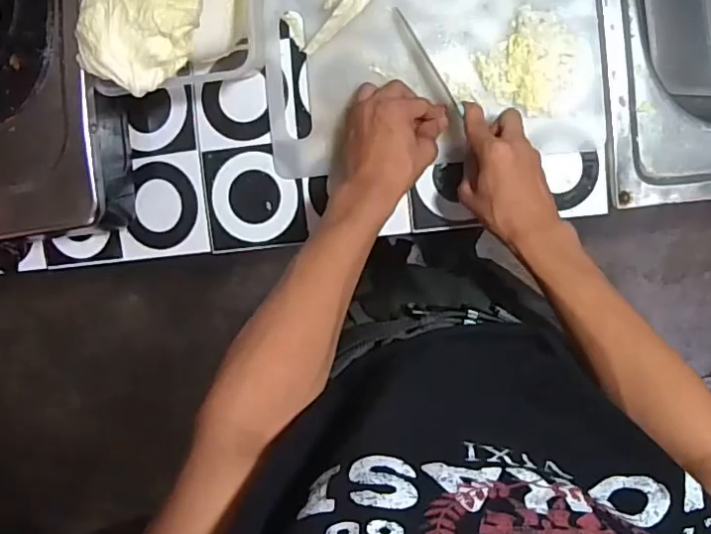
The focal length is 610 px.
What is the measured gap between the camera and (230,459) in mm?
331

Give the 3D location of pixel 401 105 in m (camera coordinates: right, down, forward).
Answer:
(0.037, -0.136, 0.504)

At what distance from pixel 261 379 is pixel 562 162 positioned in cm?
37.4

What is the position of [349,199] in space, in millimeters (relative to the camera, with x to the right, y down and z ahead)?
(-5, -52, 475)

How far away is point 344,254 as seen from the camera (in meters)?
0.449

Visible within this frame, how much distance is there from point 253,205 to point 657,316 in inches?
47.50

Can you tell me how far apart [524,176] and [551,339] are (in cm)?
13.4

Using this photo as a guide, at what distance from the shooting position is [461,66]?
55.0 cm

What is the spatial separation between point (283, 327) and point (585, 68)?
1.273ft

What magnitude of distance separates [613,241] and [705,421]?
3.622ft

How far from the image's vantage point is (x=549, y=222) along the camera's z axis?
0.476 metres

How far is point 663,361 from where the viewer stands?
388 millimetres

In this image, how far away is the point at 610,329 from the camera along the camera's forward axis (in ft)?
1.356

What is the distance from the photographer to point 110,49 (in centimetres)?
43.1

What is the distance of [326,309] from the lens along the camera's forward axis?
42.4 centimetres

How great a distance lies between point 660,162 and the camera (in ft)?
1.854

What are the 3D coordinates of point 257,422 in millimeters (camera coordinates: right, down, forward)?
(-61, 93, 358)
